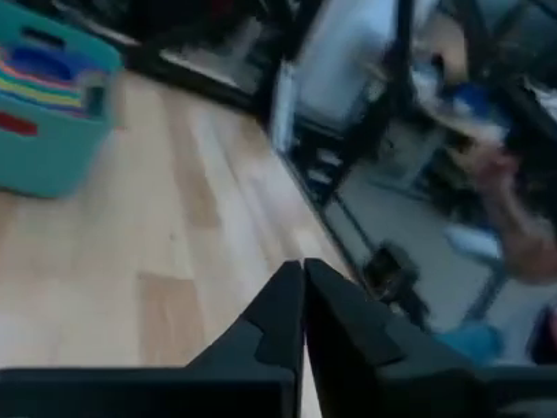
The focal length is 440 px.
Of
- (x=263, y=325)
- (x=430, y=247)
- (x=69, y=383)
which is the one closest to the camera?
(x=69, y=383)

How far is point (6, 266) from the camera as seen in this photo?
26.6 cm

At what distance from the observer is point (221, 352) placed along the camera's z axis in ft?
0.203

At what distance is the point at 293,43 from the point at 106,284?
559 mm

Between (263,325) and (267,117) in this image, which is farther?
(267,117)

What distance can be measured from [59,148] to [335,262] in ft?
0.961

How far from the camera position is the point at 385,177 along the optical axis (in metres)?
3.607

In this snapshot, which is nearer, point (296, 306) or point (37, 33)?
point (296, 306)

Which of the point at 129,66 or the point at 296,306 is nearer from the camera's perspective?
the point at 296,306

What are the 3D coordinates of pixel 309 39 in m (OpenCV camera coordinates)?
(0.051, -0.282, 0.732)

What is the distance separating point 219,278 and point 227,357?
302 mm

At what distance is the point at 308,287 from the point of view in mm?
90

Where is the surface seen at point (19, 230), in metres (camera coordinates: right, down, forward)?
(-0.177, 0.015, 0.295)

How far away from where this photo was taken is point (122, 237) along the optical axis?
340mm

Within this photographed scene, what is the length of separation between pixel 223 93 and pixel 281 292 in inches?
27.71

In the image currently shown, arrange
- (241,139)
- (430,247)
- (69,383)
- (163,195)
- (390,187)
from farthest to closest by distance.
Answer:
(390,187), (430,247), (241,139), (163,195), (69,383)

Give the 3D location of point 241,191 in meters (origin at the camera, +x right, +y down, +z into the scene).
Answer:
(-0.043, -0.021, 0.509)

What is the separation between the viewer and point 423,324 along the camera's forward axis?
16.27 inches

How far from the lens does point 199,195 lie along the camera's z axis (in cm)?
45.1

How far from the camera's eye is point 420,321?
41.5 cm

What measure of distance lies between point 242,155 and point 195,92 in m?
0.196

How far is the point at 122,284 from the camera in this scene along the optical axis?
301 millimetres

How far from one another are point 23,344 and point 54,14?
1.745ft
